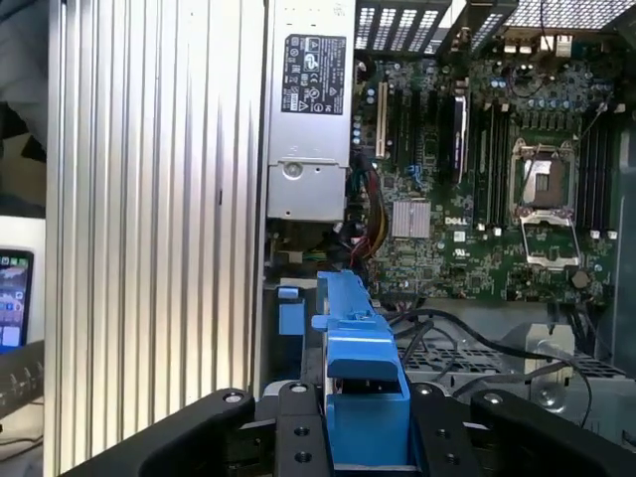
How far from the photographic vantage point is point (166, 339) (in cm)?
49.4

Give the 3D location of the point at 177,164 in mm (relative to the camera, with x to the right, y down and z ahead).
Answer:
(-179, -96, 486)

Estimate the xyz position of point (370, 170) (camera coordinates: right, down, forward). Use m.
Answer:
(0.051, -0.071, 0.394)

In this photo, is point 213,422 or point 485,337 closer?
point 213,422

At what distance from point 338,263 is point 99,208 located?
316mm

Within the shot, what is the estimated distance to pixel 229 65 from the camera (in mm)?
482

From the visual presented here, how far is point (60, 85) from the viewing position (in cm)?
48.8

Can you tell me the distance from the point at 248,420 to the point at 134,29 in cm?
53.7

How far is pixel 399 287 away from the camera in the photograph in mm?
467

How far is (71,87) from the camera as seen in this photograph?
0.49m

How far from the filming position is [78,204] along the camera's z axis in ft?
1.62

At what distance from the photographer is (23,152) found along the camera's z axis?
1017mm

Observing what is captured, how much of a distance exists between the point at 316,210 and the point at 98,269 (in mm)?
335

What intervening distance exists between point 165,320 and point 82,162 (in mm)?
226

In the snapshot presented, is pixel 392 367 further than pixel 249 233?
No

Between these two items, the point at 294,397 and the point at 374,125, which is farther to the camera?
the point at 374,125

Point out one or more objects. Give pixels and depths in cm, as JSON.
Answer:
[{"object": "blue rail", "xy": [357, 367], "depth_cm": 10.4}, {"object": "motherboard", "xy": [497, 179], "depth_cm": 45.7}, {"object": "long silver box", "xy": [309, 109], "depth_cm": 31.7}]

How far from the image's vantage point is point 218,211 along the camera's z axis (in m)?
0.49
